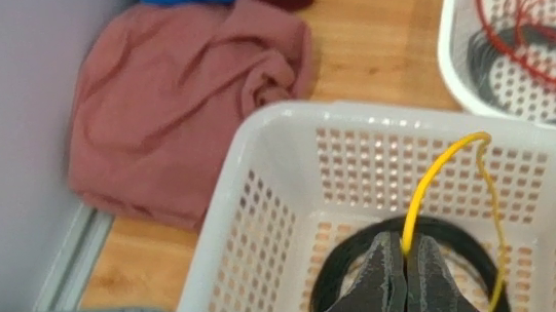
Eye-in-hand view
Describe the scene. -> A gripper reaches over a white perforated basket, with a yellow cable at its jaws and a coiled black cable in the basket. Another white basket at the upper right holds red and dark cables. A reddish-pink cloth lies on the wood-look surface to the left, beside a grey panel.
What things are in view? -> Two white perforated baskets, black, red and yellow cables, a reddish-pink cloth, a bit of something blue, and a dark gripper.
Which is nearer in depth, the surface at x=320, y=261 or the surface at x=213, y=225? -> The surface at x=213, y=225 is nearer the lens.
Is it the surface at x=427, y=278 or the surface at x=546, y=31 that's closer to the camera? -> The closer one is the surface at x=427, y=278.
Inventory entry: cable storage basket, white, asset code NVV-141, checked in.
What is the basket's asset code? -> NVV-141
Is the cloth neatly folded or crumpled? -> Loosely crumpled
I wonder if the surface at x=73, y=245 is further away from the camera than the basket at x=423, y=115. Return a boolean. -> true
